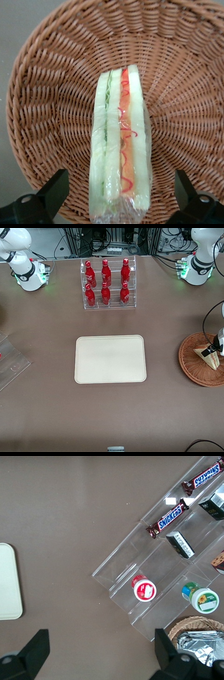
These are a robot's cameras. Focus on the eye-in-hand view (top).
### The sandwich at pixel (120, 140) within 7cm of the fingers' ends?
yes

